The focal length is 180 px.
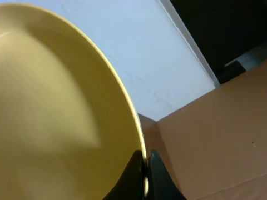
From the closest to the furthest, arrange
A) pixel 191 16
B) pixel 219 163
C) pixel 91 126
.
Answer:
1. pixel 91 126
2. pixel 191 16
3. pixel 219 163

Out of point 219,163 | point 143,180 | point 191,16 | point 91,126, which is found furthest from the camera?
point 219,163

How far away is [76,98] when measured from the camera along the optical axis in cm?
12.7

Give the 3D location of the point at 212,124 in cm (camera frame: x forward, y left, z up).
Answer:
(81.0, -36.6, -11.4)

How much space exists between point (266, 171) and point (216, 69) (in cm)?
48.0

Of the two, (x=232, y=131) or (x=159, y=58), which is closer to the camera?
(x=159, y=58)

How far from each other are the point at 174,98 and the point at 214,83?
20.4 cm

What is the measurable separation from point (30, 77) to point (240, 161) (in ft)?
2.64

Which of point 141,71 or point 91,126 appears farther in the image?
point 141,71

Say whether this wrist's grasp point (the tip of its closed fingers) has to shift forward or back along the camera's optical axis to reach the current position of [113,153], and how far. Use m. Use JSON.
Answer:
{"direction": "forward", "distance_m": 0.027}

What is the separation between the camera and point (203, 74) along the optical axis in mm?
757

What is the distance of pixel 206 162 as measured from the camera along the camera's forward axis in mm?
772

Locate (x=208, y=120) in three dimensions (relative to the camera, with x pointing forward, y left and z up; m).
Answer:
(0.828, -0.352, -0.095)

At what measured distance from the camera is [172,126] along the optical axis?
0.92 meters

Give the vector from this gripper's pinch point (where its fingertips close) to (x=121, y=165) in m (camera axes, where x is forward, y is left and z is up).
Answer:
(0.024, 0.013, -0.009)

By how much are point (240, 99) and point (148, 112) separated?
420mm

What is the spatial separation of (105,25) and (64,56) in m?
0.38

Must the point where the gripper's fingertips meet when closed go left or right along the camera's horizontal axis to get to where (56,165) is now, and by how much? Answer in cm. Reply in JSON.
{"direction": "left", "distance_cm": 6.2}

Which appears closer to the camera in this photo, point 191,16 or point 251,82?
point 191,16

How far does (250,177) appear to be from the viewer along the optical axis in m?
0.66

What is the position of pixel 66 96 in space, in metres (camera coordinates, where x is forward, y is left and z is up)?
(0.128, 0.046, 0.003)

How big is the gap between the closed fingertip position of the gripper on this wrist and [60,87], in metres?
0.08

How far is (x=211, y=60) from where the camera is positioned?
0.82 m

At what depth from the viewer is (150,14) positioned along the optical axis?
47.8cm

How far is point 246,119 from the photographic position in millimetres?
736

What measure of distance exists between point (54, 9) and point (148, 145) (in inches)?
23.37

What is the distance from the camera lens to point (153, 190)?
6.2 cm
